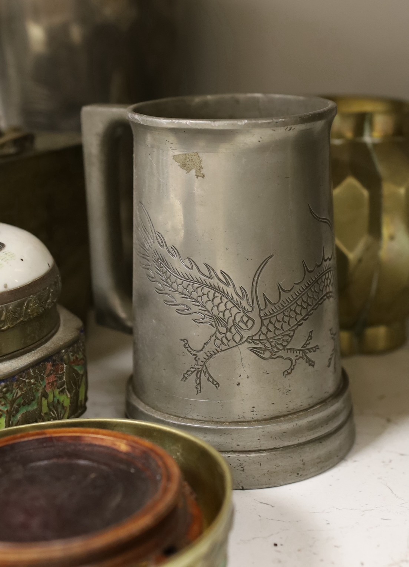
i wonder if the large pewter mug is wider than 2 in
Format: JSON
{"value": true}
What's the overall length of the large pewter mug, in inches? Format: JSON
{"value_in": 6.0}
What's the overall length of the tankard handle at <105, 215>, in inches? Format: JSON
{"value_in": 3.8}
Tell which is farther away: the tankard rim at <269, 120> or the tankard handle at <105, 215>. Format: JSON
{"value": "tankard handle"}
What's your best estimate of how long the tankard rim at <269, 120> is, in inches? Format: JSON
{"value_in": 3.2}
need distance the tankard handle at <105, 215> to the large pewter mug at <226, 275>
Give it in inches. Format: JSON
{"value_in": 3.3}
